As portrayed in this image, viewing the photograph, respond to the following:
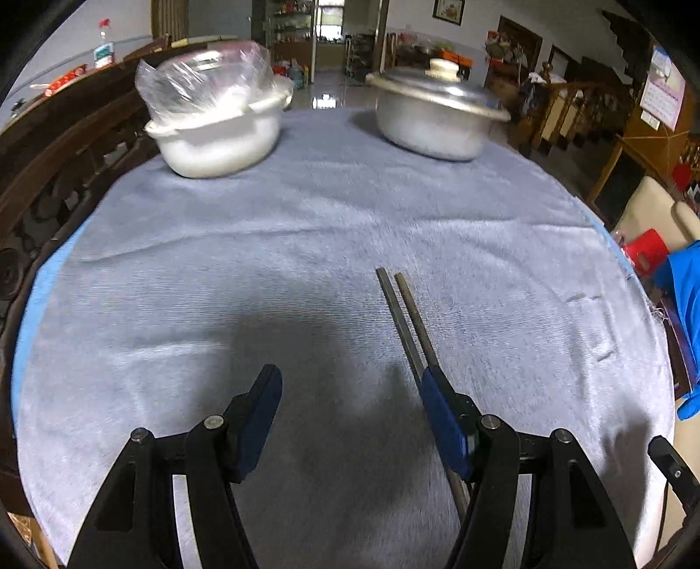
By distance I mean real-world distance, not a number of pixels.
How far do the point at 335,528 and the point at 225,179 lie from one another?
331 millimetres

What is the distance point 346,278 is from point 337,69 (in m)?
5.006

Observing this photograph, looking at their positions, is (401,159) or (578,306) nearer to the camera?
(578,306)

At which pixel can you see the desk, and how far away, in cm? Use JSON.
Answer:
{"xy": [175, 272], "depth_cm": 18.3}

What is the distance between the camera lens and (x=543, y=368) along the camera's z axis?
161mm

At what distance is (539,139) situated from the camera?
198.7cm

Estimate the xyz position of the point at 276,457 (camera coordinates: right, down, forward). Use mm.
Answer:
(-39, 83, 122)

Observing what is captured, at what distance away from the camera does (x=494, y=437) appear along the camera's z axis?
0.221ft

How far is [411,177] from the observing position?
0.287m

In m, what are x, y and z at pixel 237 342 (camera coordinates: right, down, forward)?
(-0.070, 0.026, 0.157)

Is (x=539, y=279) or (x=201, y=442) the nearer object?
(x=201, y=442)

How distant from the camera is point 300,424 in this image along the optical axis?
0.134 m

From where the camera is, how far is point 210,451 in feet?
0.200

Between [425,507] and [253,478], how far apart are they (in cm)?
9.4

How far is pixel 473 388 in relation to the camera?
152mm

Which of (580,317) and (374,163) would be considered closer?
(580,317)

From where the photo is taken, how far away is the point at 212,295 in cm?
17.5

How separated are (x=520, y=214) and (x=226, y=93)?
360mm
